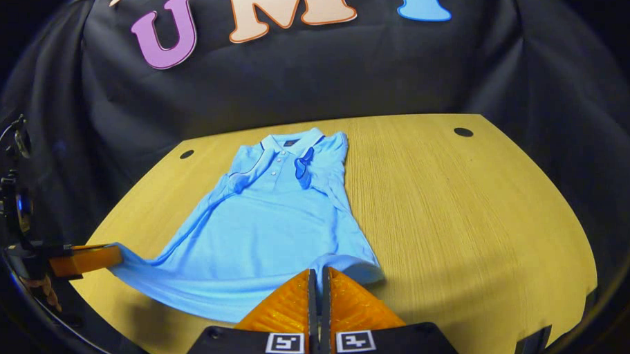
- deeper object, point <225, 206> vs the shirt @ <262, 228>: point <225, 206>
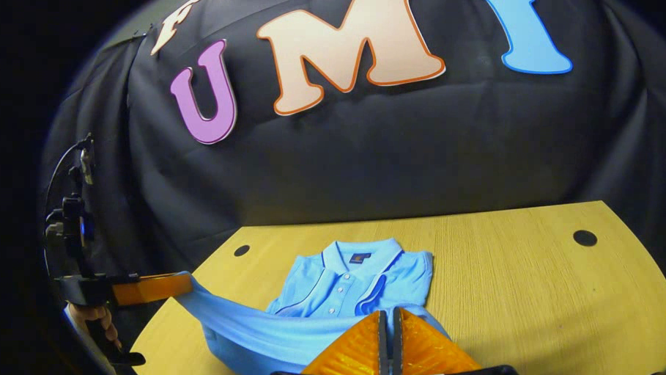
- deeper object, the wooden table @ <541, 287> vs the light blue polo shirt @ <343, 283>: light blue polo shirt
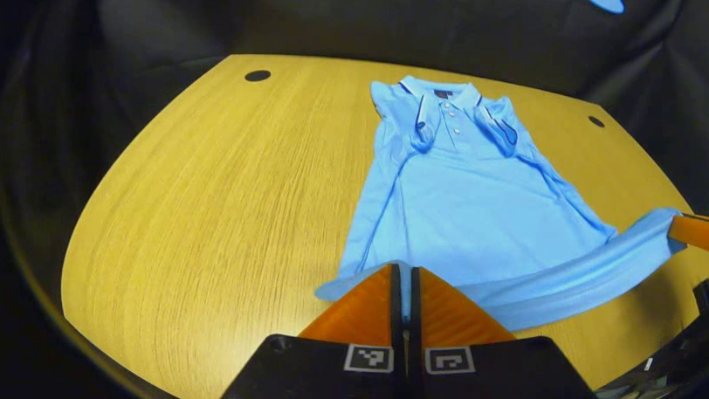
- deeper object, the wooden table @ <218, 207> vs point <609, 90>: point <609, 90>
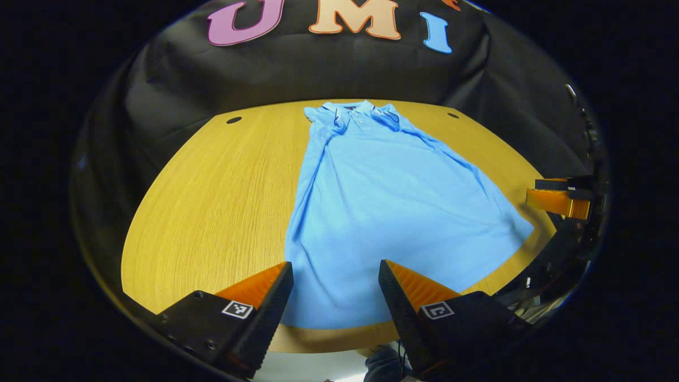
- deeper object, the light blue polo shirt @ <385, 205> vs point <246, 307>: light blue polo shirt @ <385, 205>
